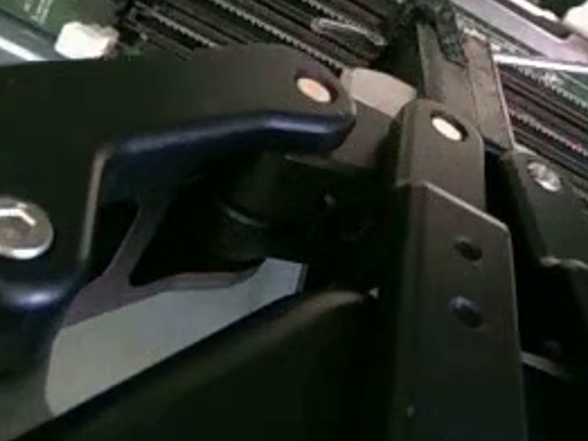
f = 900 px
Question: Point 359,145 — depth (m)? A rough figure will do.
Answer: Around 0.12 m

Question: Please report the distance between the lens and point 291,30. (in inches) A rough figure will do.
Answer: Around 7 in

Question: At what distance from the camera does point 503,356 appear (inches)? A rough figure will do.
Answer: Around 3 in

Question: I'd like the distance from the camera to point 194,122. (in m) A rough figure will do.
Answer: Around 0.10 m

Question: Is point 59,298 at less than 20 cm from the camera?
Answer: Yes

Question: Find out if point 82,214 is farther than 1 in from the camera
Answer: Yes

